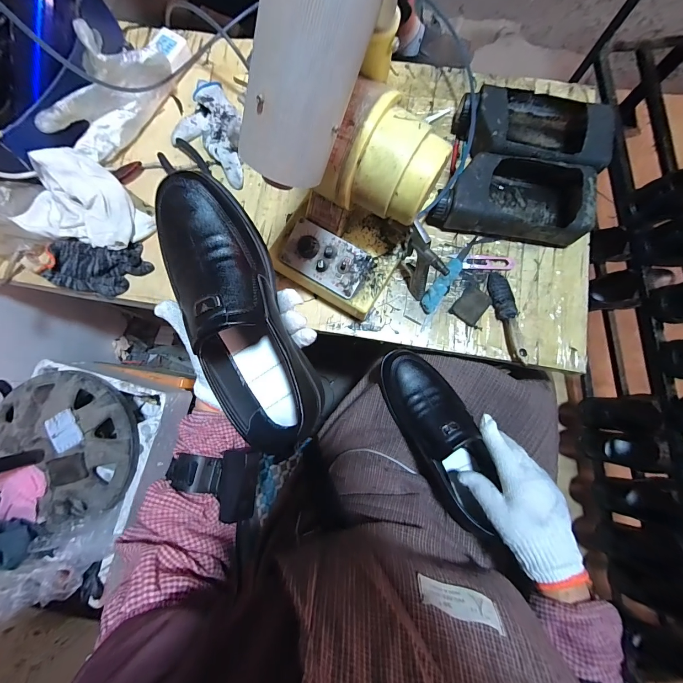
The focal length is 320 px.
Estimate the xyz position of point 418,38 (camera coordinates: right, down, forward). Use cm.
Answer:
(22.9, -90.2, 94.9)

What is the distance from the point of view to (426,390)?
443 mm

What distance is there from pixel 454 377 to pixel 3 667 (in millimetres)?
803

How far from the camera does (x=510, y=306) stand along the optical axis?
47.3 centimetres

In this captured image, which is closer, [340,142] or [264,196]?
[340,142]

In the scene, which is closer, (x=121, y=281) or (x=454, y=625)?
(x=454, y=625)

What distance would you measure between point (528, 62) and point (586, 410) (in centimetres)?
119.4

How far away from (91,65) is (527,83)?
690mm

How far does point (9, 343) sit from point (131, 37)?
0.64m

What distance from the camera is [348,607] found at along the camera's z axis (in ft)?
0.72

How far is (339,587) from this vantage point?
0.764ft

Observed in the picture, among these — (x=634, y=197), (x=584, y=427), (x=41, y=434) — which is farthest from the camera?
(x=584, y=427)

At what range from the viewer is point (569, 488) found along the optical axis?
0.92 m

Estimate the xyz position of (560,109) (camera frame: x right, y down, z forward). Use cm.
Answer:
(35.5, -37.7, 51.9)

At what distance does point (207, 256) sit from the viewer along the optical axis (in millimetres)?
273

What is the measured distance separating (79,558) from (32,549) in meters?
0.07

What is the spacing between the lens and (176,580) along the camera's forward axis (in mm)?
267

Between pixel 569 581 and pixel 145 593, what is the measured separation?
1.271 ft

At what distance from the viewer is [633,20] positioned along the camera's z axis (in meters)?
1.20

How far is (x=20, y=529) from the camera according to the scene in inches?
22.18

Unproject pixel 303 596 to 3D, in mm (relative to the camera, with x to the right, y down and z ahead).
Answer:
(-26, 172, 215)

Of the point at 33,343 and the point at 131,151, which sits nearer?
the point at 131,151

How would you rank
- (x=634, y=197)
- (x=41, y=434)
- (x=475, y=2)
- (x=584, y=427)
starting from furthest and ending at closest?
1. (x=475, y=2)
2. (x=584, y=427)
3. (x=634, y=197)
4. (x=41, y=434)
